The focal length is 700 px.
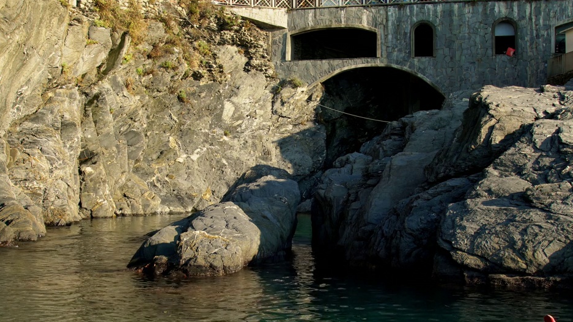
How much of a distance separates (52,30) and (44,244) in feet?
27.1

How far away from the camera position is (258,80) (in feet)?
127

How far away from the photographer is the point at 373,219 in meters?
17.4

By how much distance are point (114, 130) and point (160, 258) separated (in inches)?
695

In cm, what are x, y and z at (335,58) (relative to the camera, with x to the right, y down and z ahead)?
(272, -567, 3916)

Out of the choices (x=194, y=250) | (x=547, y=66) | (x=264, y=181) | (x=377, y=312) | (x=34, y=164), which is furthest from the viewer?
(x=547, y=66)

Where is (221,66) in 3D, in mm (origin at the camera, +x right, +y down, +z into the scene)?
(-3446, -5000, 37364)

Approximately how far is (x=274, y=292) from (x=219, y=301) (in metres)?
1.39

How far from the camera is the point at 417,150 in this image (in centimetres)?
2016

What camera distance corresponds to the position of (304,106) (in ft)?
130

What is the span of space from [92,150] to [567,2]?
23.9 m

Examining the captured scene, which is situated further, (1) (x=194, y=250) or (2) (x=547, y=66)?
(2) (x=547, y=66)

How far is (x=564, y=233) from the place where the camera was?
528 inches

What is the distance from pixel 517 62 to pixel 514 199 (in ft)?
75.8

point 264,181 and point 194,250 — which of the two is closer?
point 194,250

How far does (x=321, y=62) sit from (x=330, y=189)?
63.0ft

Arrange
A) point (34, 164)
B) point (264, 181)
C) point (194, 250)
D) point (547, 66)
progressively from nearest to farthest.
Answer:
point (194, 250) → point (264, 181) → point (34, 164) → point (547, 66)

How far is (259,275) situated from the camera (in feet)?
51.4

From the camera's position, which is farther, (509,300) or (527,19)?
(527,19)

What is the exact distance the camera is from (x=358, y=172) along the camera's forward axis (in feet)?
70.3

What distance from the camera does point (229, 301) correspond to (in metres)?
12.9

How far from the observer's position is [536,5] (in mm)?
35396

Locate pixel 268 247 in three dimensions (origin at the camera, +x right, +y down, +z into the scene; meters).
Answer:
(-0.45, 2.18, 17.70)
